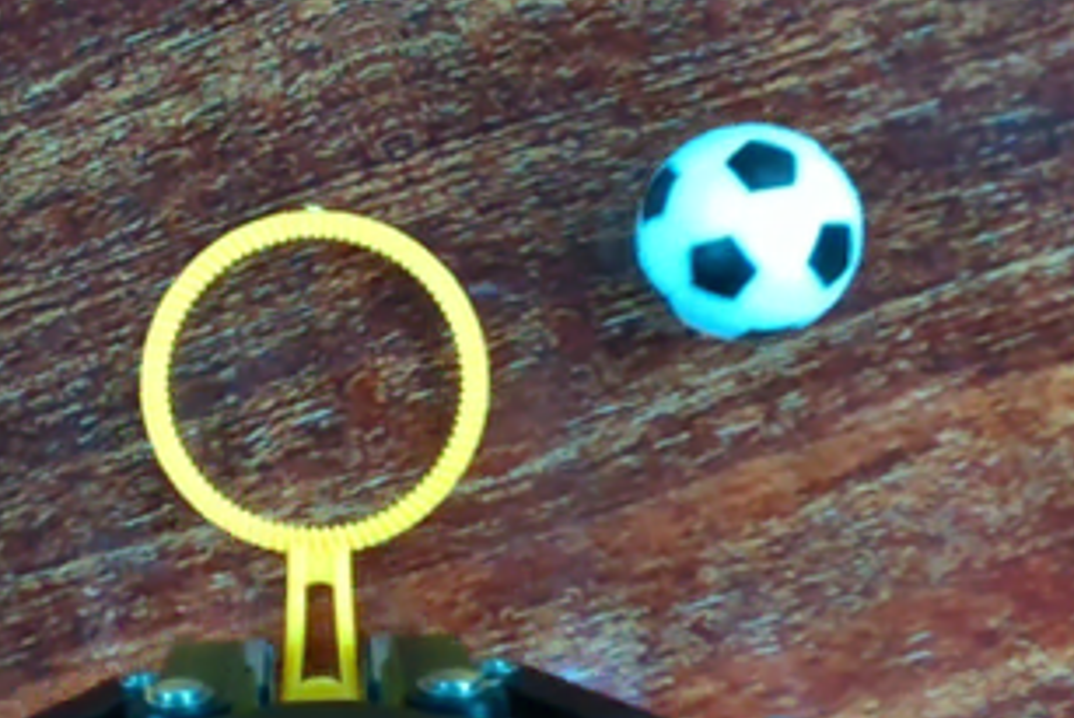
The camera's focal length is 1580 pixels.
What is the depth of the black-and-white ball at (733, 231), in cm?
23.6
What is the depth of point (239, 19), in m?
0.271
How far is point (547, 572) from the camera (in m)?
0.271
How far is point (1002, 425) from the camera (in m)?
0.271
